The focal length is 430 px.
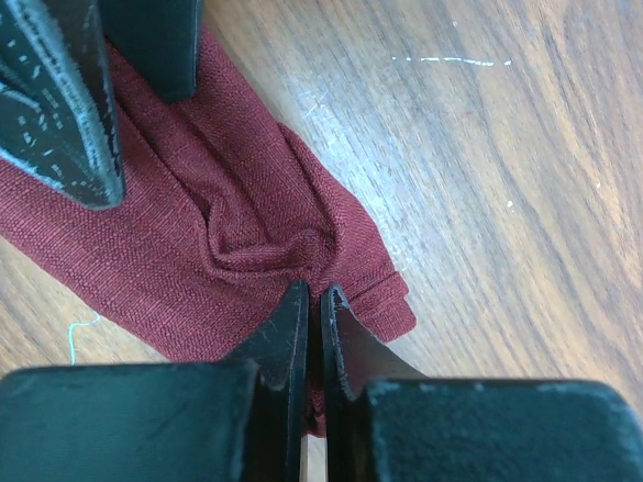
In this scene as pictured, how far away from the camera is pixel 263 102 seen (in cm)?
15.1

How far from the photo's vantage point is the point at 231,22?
0.474ft

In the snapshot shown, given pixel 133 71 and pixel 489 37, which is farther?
pixel 489 37

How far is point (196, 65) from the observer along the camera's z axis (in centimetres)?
13.1

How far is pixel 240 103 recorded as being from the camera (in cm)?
14.2

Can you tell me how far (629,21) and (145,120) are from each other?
17.7 centimetres

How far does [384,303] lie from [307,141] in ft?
0.22

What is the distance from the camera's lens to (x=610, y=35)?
159 mm

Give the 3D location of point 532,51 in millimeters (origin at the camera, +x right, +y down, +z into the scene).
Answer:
(77, -70, 157)

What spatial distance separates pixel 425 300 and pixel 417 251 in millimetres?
21

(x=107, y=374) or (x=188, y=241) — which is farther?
(x=188, y=241)

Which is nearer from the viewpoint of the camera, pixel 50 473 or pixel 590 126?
pixel 50 473

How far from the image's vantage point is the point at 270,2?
144 mm

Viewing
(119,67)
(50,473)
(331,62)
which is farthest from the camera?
(331,62)

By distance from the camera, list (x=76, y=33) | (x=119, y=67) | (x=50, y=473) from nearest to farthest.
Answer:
(x=50, y=473) → (x=76, y=33) → (x=119, y=67)

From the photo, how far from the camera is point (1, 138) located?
9.3cm

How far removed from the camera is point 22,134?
9.1cm

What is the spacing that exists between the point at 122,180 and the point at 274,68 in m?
0.07

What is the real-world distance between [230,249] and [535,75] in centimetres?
12.9

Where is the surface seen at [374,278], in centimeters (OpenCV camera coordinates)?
(1.9, 1.4, 15.9)

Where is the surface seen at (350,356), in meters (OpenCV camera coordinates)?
(0.006, 0.022, 0.084)

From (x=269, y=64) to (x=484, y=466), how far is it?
5.69 inches

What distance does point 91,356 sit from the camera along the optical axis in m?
0.17
